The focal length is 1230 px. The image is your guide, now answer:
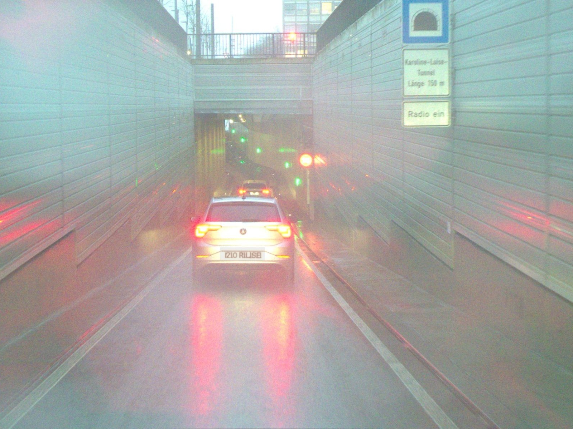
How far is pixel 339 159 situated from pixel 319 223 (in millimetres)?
825

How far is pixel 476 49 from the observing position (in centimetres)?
1492

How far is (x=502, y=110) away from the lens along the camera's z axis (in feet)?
42.1

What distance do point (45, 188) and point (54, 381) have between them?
13.0 ft

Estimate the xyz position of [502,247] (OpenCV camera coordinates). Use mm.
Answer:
(2261, 343, 12881)

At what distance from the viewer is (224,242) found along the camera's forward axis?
19238 millimetres

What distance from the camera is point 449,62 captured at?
15.0m

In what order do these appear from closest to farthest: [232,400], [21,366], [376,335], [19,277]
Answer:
[21,366], [19,277], [376,335], [232,400]

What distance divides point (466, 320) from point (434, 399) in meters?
6.12

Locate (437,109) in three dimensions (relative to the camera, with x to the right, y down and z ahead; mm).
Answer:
(1842, -1268, 15010)

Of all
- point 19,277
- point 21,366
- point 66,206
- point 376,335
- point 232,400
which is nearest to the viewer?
point 21,366

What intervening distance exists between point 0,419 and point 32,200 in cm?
480

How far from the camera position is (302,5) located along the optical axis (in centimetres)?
1493

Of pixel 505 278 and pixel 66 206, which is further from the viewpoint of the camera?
pixel 66 206

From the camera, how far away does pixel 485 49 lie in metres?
14.9

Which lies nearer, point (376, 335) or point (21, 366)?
point (21, 366)

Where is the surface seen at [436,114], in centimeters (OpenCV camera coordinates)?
(183, -122, 1502)

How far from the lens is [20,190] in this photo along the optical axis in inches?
469

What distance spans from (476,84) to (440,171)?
2596 millimetres

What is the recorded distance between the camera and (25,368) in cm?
1029

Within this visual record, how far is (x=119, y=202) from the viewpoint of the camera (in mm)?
19967

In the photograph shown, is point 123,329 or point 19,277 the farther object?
point 123,329

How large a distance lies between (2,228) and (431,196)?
28.2ft
